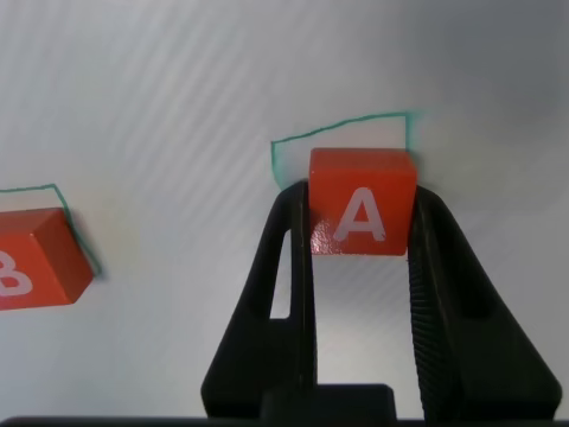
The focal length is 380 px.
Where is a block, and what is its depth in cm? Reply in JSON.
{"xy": [19, 262], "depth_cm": 11.6}
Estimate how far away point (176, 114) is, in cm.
11.1
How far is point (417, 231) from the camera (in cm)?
10.4
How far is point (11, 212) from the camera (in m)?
0.123
